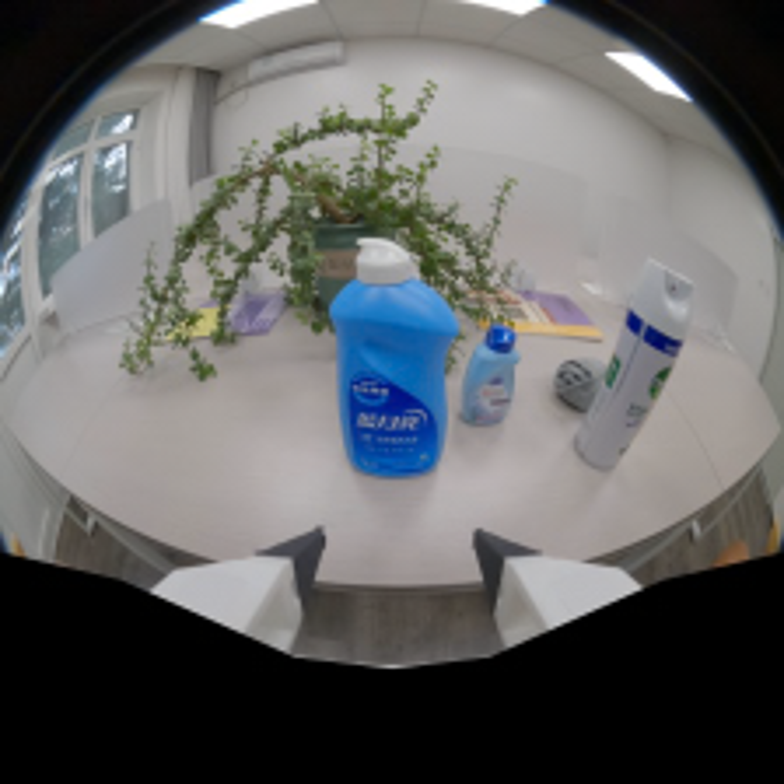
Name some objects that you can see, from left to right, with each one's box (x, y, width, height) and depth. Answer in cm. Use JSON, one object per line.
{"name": "green potted plant", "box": [119, 80, 399, 302], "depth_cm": 31.3}
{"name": "yellow book", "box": [168, 308, 49, 32], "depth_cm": 54.5}
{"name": "blue detergent bottle", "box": [329, 238, 129, 238], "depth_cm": 17.8}
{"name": "small blue bottle", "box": [462, 326, 56, 101], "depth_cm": 28.2}
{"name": "yellow book", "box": [500, 290, 102, 50], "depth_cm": 52.8}
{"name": "purple book", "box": [518, 290, 74, 36], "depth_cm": 54.6}
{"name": "gray ball", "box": [553, 357, 53, 56], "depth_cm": 31.9}

